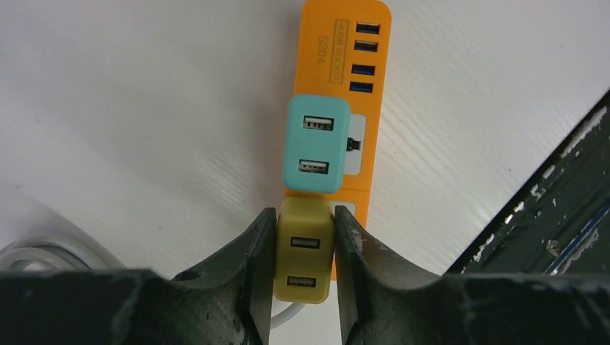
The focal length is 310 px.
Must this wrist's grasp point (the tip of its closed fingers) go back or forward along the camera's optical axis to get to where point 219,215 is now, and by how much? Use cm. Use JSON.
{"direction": "forward", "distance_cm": 5.7}

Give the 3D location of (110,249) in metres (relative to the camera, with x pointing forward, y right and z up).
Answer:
(0.201, -0.130, -0.049)

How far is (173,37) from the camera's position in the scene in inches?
7.24

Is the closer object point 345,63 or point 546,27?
point 345,63

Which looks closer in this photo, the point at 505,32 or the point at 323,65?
the point at 323,65

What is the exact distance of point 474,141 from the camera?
0.220 meters

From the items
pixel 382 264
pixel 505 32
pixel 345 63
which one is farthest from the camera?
pixel 505 32

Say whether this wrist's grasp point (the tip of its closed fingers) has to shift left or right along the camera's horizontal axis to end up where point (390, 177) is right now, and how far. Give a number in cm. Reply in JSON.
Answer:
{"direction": "right", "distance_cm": 5.8}

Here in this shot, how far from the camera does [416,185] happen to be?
0.724ft

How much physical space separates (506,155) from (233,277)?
0.745 ft

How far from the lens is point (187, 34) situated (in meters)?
0.185

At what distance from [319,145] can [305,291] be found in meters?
0.063

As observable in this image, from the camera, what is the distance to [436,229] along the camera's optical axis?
0.753 feet

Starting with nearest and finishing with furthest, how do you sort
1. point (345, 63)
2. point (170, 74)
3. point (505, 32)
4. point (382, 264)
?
point (382, 264) < point (345, 63) < point (170, 74) < point (505, 32)

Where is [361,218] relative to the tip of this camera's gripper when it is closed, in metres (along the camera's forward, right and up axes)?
(0.029, 0.031, -0.007)

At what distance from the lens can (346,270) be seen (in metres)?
0.092

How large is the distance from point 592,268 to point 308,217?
0.262 m

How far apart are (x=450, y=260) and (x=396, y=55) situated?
6.13 inches

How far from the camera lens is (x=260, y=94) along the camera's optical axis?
196 mm

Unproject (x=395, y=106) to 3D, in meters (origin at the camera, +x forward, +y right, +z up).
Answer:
(0.208, 0.057, 0.045)

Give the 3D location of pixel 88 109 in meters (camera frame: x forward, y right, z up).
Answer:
(0.185, -0.133, 0.038)

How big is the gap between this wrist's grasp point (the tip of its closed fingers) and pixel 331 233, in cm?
2.3

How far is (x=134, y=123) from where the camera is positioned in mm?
190

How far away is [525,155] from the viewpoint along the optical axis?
0.228m

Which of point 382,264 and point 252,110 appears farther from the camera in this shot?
point 252,110

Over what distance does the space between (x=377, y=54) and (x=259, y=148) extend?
9.1 cm
